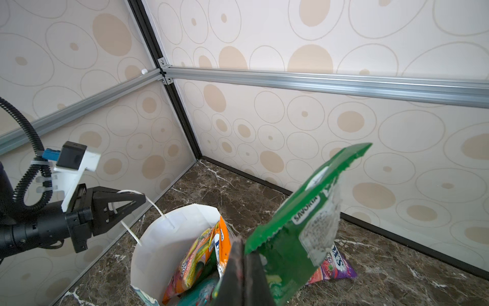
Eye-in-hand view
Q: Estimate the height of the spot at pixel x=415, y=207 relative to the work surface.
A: 0.108 m
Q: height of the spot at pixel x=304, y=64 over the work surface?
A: 0.443 m
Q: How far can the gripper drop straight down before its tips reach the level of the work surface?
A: 0.482 m
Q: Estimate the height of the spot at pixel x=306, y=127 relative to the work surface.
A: 0.278 m
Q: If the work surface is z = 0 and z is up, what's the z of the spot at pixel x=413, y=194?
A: 0.152 m
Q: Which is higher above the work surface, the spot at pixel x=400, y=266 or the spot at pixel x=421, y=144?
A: The spot at pixel x=421, y=144
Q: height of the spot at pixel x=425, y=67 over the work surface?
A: 0.444 m
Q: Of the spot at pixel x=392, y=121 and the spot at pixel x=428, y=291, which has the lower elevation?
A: The spot at pixel x=428, y=291
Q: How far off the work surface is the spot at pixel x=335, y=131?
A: 0.284 m
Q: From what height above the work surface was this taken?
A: 0.581 m
